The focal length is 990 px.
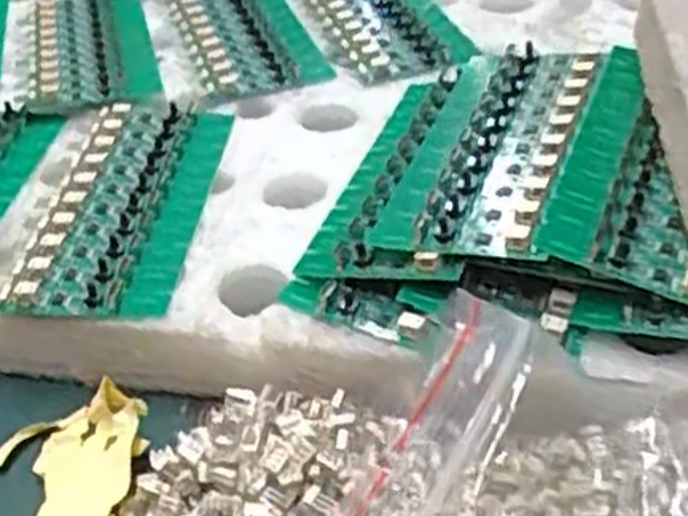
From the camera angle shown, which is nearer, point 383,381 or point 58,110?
point 383,381

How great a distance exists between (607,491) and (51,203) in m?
0.239

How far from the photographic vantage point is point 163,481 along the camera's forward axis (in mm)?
325

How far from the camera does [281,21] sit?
1.703ft

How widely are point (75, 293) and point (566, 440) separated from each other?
0.586ft

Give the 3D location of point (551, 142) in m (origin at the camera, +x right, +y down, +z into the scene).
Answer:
(0.076, -0.042, 0.366)

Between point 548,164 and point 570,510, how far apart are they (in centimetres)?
12.3

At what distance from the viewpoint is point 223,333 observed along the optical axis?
34.1cm

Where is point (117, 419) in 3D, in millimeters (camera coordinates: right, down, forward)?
(-77, 55, 334)

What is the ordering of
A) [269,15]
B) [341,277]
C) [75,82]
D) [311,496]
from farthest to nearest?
1. [269,15]
2. [75,82]
3. [341,277]
4. [311,496]

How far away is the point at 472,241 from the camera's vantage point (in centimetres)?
32.9

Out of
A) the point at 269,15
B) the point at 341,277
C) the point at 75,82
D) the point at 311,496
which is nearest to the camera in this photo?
the point at 311,496

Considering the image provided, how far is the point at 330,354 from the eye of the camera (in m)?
0.332

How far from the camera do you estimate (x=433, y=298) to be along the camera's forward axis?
1.089ft

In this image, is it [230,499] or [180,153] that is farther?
[180,153]

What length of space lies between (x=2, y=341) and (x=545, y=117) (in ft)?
0.727

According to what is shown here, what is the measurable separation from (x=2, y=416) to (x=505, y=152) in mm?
209

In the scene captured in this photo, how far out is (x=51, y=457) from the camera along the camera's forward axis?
1.100ft

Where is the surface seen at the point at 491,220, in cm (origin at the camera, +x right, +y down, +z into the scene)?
(4.9, -1.3, 33.4)

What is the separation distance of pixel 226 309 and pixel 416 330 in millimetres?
71

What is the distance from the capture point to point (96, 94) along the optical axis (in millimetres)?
464

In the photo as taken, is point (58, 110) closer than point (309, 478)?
No

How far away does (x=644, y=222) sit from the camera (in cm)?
33.2
